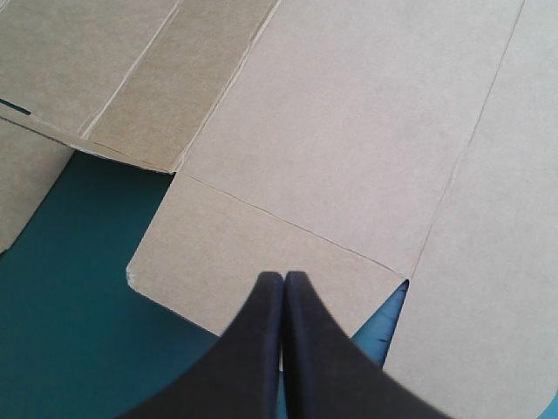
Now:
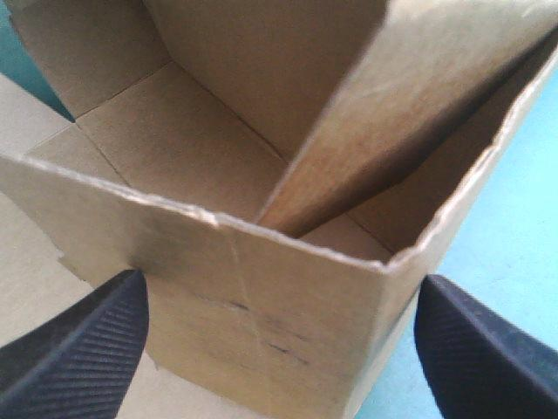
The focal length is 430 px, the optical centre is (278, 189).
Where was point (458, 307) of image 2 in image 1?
on the gripper
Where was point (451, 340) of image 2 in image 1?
on the gripper
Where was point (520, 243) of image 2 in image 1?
out of view
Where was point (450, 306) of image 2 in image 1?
on the gripper
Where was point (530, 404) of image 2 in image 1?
on the gripper
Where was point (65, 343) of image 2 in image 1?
on the gripper
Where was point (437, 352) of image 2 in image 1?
on the gripper
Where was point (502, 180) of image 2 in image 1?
out of view
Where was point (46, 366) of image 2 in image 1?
on the gripper
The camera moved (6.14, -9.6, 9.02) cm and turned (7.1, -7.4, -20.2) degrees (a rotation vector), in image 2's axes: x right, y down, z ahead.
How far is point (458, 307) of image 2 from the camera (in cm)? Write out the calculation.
In image 1: it moves with the camera, so can't triangulate
Depth ≈ 9.8 cm
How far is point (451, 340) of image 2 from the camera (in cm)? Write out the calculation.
In image 1: it moves with the camera, so can't triangulate
Depth ≈ 10.1 cm
